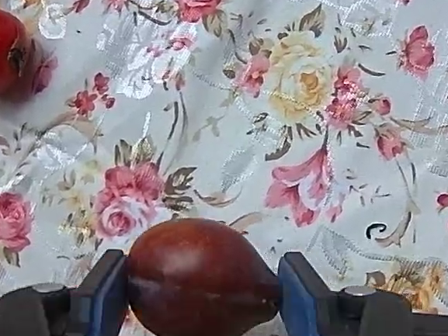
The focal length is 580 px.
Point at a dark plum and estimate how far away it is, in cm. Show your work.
Pixel: (202, 284)
Endpoints: (135, 316), (255, 249)
Apparent span = sqrt((255 - 135)^2 + (316 - 249)^2) = 137 px
True span ≈ 3.3 cm
Distance from the camera = focal length * true span / apparent span = 580 * 3.3 / 137 = 14.0 cm
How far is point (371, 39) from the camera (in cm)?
20.5
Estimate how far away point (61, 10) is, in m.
0.228
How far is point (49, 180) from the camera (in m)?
0.214
